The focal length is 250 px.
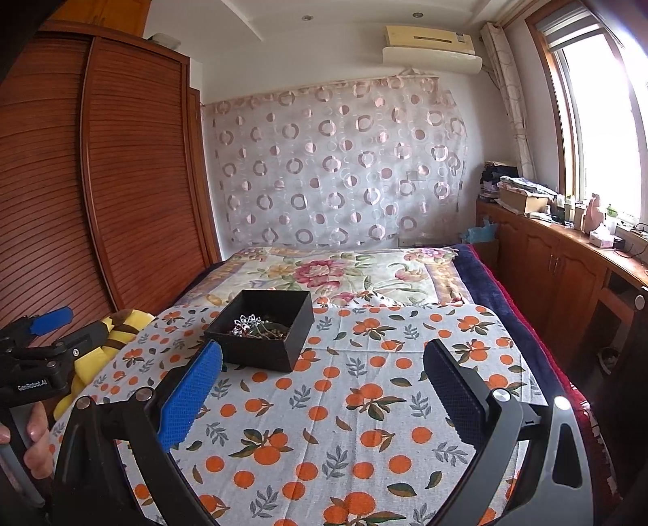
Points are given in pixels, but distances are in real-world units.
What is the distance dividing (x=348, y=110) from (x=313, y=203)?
0.891 metres

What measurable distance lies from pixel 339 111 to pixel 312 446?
2.206m

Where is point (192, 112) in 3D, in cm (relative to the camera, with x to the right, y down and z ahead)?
(-119.0, -147.2, 170.9)

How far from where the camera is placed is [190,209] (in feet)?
4.118

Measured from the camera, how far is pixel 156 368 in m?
0.319

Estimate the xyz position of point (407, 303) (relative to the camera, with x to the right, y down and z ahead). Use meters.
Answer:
(0.326, 0.118, 0.917)

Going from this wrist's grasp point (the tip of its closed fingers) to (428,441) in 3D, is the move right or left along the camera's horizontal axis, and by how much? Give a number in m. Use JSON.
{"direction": "right", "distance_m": 0.105}

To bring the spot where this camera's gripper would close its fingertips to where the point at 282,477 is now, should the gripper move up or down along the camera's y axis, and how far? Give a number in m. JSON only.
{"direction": "down", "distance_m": 0.156}

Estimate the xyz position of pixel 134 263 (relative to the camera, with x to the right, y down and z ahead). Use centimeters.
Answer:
(-81.0, -4.0, 84.9)

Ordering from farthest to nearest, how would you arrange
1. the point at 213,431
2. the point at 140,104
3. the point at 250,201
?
the point at 250,201, the point at 140,104, the point at 213,431

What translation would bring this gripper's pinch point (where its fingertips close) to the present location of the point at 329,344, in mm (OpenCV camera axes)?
(8, 69, 228)

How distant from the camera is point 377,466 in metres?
0.177

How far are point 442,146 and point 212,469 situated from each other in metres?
2.311

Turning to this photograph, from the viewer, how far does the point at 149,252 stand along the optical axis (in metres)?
0.948

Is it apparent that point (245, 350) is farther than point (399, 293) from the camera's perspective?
No

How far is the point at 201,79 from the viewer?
176.1cm

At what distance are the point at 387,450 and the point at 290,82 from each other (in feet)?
8.061

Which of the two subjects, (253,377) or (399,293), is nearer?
(253,377)

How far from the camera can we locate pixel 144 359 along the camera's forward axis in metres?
0.336

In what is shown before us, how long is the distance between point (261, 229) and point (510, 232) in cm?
213.3

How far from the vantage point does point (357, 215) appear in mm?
2136

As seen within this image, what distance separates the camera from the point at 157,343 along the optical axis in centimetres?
38.2

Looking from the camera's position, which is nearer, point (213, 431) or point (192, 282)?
point (213, 431)

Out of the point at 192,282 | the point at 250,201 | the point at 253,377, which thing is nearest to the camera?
the point at 253,377

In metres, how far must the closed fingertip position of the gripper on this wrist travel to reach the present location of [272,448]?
0.170

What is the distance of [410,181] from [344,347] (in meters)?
1.955

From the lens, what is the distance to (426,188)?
1923 millimetres
